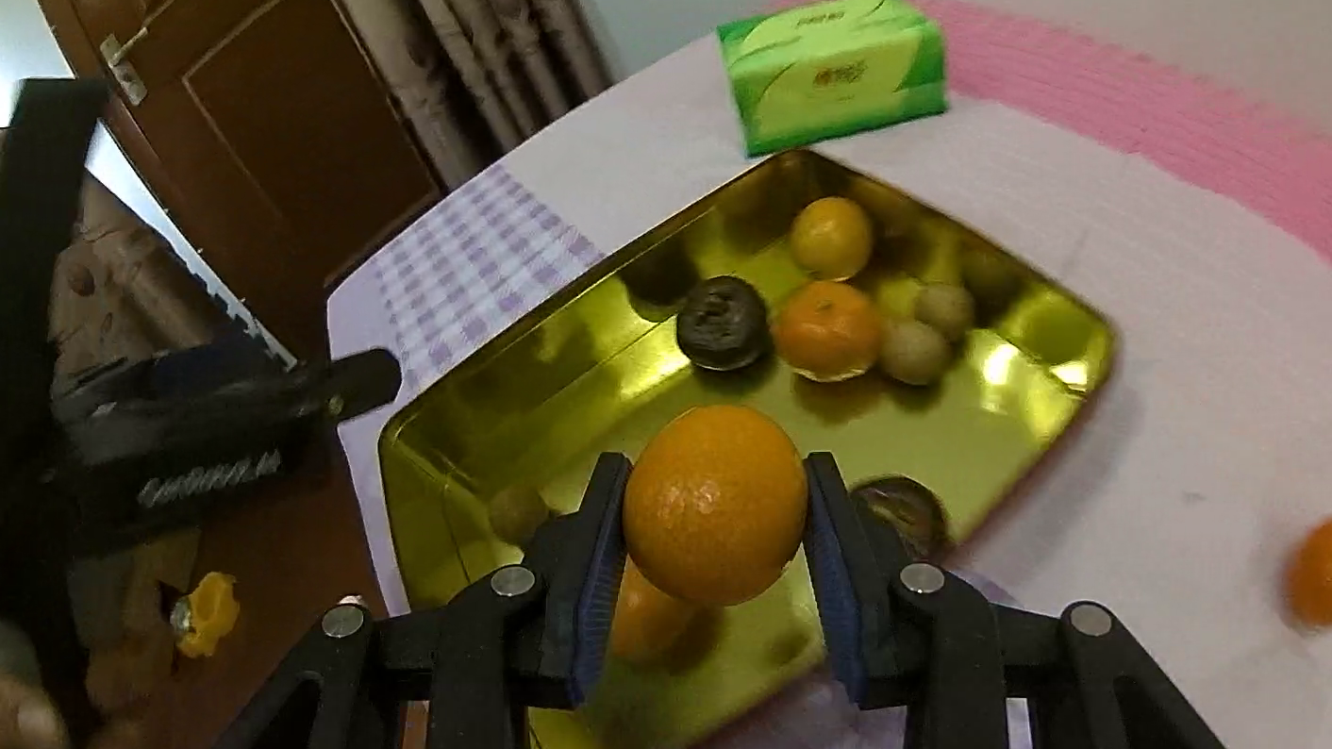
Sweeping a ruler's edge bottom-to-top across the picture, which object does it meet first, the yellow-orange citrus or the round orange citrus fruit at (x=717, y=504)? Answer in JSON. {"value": "the round orange citrus fruit"}
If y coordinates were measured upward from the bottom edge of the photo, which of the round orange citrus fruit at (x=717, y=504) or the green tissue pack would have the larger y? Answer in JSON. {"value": "the green tissue pack"}
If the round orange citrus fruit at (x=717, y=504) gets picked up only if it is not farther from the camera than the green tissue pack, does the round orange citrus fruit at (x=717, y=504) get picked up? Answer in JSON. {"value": "yes"}
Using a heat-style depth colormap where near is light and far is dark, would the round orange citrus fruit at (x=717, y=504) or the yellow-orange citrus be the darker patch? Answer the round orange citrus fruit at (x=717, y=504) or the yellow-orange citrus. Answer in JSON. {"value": "the yellow-orange citrus"}
